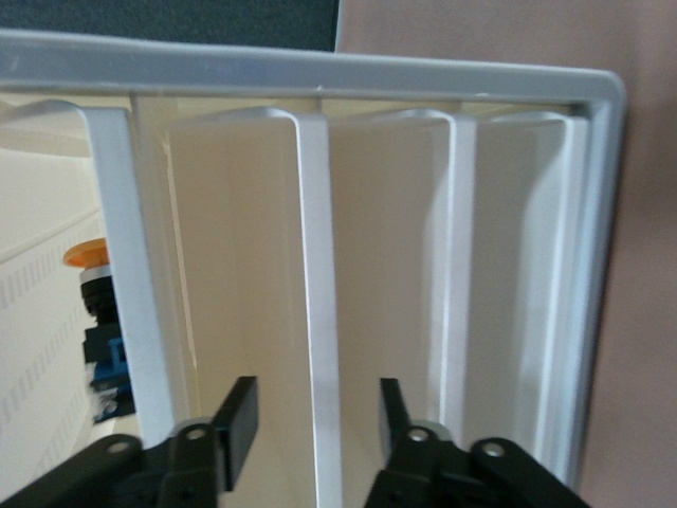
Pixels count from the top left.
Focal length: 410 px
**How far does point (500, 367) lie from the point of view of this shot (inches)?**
9.9 inches.

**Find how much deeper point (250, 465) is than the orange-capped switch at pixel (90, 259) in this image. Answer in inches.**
2.3 inches.

